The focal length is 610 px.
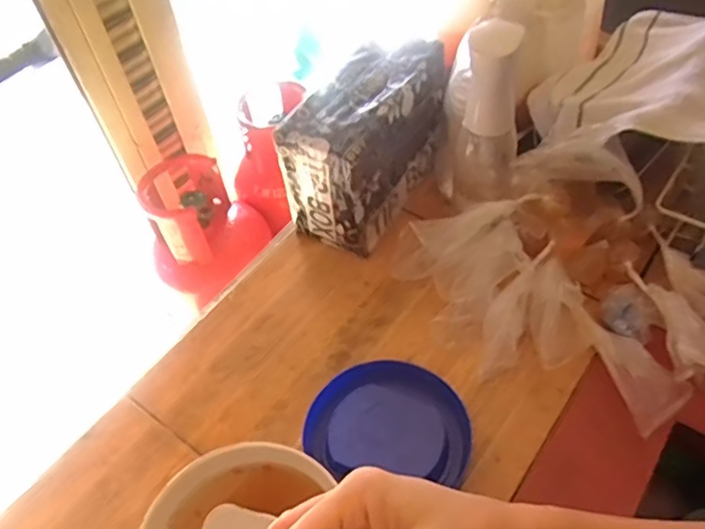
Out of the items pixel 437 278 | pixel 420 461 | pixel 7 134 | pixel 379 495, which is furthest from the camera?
pixel 7 134

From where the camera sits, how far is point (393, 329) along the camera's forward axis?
27.83 inches

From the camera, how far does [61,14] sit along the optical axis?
1.08 meters

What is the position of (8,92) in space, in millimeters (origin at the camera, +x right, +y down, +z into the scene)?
(-1388, -695, 2473)

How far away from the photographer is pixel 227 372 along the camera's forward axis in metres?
0.68

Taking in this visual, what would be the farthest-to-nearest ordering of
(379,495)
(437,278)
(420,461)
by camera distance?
(437,278) → (420,461) → (379,495)

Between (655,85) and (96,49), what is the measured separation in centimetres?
97.2

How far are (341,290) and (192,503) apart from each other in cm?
30.4

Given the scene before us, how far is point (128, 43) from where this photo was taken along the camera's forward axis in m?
1.25

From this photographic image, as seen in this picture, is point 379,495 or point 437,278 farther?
point 437,278

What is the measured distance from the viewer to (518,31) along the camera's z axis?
0.56 meters

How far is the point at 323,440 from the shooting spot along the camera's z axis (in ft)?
1.98

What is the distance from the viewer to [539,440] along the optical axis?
24.02 inches

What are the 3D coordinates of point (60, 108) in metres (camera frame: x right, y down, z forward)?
(-0.986, -0.527, 2.066)

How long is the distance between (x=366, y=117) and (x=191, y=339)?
32.4 cm

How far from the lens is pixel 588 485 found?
2.041 ft

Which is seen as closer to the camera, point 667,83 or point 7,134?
point 667,83

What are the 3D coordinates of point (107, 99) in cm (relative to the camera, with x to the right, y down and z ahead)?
(-48.9, -32.9, 122.3)

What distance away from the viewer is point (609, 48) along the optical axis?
81.4 cm

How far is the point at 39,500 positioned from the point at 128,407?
0.392ft

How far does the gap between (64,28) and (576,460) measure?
42.42 inches

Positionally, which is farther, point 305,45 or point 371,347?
point 305,45

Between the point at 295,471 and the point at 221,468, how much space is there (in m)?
0.07
